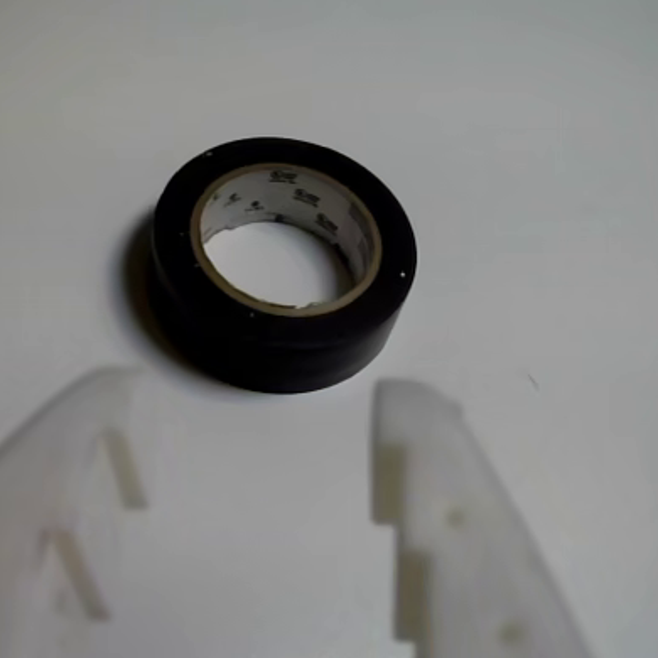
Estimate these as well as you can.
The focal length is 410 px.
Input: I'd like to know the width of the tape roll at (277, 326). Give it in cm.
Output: I'd put it at 14.7 centimetres.
